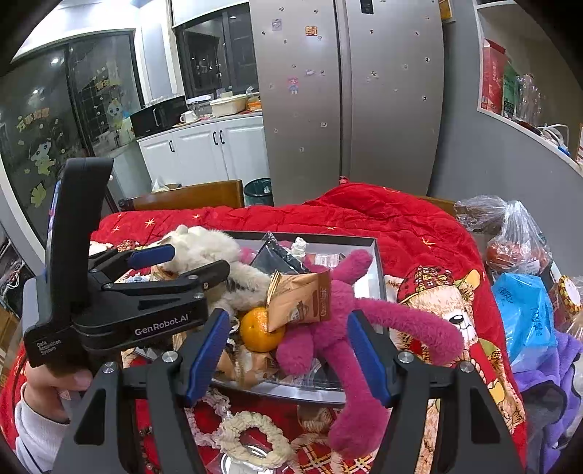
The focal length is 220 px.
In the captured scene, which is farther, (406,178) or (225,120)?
(225,120)

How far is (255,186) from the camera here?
157.2cm

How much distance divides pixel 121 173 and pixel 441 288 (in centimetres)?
236.9

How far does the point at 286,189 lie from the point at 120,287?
1179 millimetres

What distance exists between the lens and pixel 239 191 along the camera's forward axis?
1.623 feet

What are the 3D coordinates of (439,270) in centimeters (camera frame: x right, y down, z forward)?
(21.3, 2.5, 25.9)

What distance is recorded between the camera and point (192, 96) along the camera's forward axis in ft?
5.296

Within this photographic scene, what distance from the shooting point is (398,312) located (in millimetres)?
180

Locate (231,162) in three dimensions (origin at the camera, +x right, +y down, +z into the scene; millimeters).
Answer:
(-423, -689, 1584)

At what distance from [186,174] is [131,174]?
67.3 cm

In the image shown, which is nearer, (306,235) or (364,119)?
(306,235)

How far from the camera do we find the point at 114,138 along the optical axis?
154.5cm

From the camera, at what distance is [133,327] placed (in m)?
0.092

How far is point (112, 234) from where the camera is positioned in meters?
0.429

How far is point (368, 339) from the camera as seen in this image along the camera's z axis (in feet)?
0.289

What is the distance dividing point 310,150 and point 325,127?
148mm

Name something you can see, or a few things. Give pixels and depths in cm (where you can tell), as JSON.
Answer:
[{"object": "blue bag", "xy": [525, 313]}, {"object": "red bear-print blanket", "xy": [400, 226], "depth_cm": 33.6}, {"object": "brown snack packet", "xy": [302, 299], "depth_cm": 15.7}, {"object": "magenta plush toy", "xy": [328, 328], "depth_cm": 18.1}]

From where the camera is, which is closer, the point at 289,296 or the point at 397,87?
the point at 289,296
